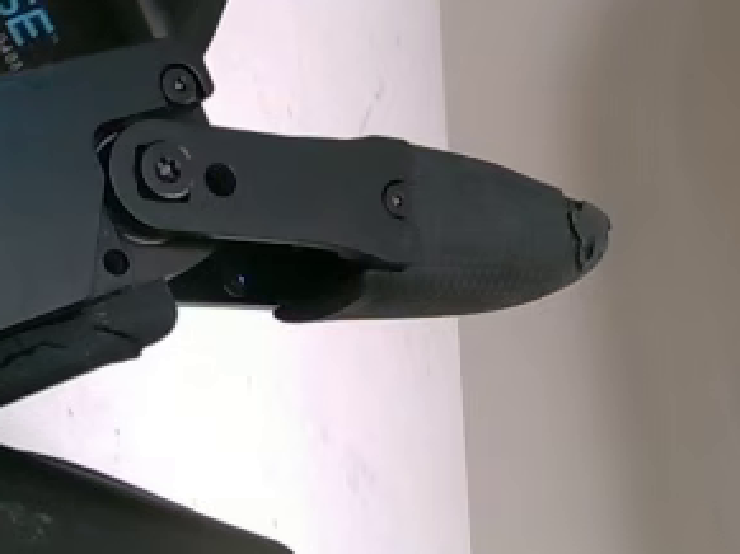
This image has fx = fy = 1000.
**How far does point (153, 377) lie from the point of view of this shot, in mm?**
About 302 millimetres

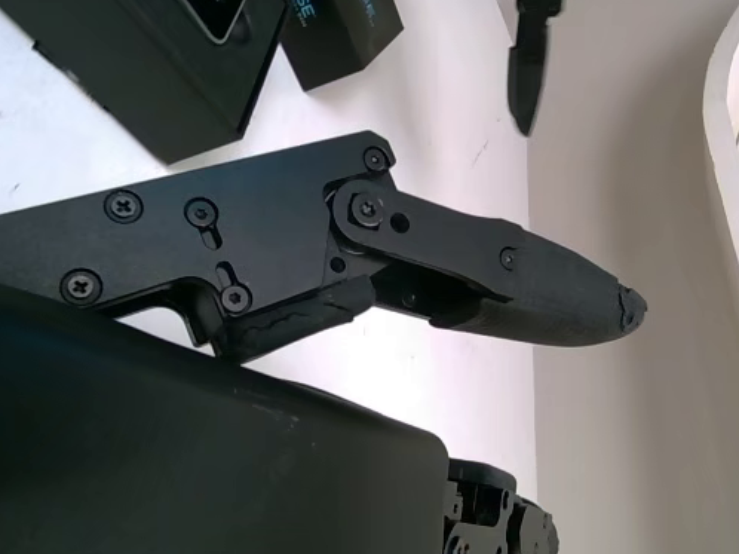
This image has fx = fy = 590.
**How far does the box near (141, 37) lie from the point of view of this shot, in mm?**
About 181 millimetres

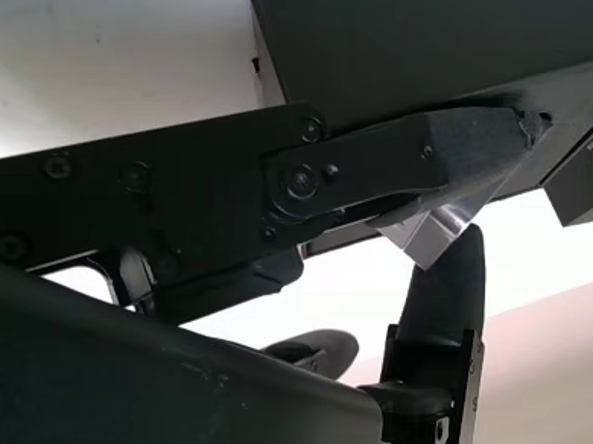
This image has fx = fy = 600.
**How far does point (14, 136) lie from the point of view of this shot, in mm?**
About 149 millimetres

